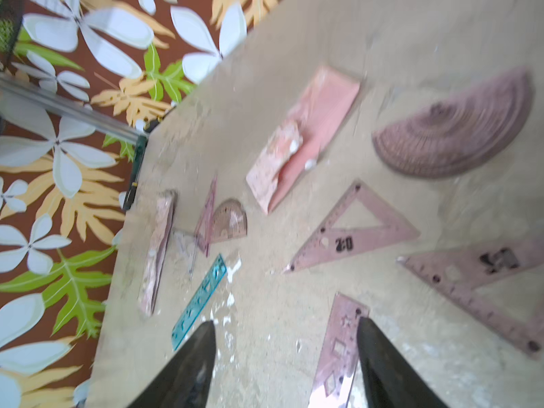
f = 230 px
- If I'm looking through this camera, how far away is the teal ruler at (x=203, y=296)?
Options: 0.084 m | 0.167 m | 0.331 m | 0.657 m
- 0.331 m
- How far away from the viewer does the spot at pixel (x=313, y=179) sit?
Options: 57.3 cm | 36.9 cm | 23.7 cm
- 23.7 cm
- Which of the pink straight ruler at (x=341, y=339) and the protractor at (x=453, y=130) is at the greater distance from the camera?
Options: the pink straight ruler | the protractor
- the pink straight ruler
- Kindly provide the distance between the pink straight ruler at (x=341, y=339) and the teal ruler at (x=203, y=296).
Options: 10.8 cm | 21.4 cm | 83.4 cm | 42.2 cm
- 21.4 cm
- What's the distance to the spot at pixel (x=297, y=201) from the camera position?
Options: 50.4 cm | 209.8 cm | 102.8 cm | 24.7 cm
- 24.7 cm
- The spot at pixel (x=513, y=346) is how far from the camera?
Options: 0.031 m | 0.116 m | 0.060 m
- 0.116 m
